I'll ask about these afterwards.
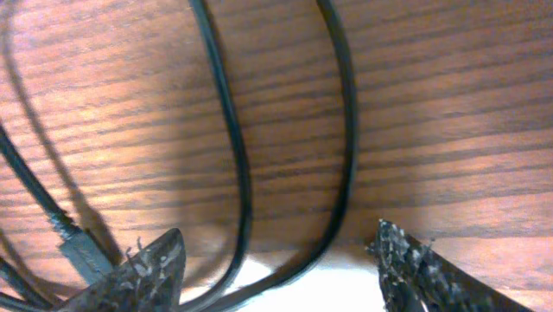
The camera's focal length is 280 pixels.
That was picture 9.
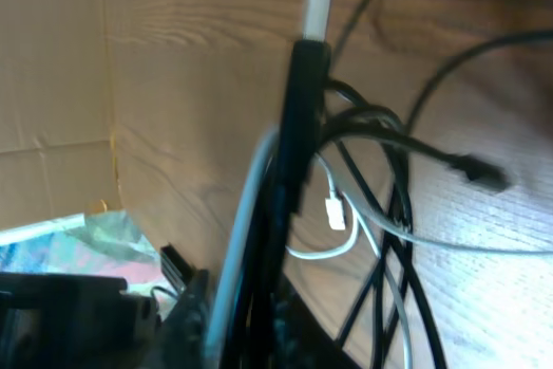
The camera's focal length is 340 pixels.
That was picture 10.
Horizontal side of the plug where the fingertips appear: left
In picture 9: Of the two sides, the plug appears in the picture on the left.
